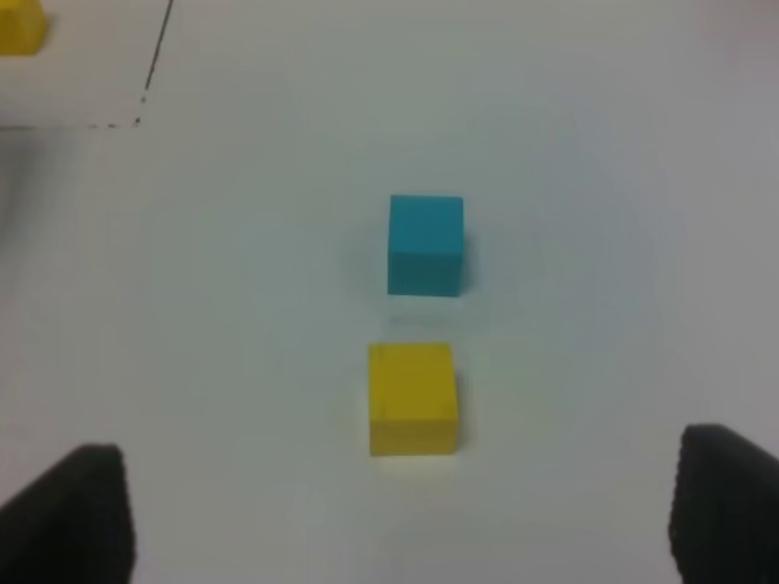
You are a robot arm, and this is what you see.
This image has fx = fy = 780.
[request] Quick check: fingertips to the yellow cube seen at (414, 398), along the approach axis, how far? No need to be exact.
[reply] approx. 21 cm
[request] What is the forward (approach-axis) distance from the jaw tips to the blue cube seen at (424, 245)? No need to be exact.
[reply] approx. 28 cm
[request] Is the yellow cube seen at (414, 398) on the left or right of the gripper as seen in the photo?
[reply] right
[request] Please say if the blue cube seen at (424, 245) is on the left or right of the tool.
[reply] right
